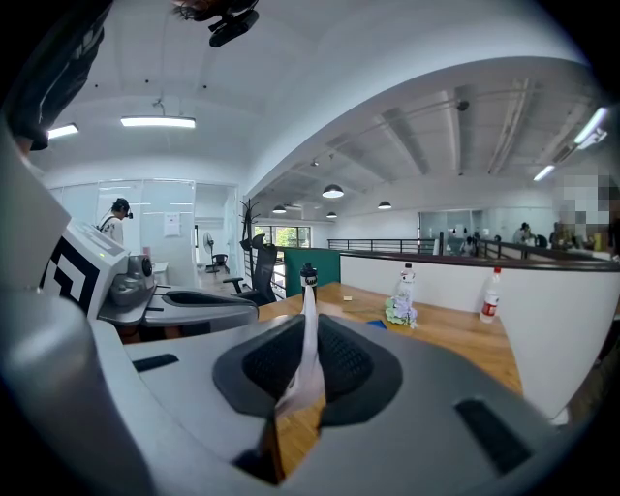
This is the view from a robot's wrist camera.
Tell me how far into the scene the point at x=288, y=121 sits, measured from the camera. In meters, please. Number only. 1.6
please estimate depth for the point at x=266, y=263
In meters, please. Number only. 1.4
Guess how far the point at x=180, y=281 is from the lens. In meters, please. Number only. 2.5
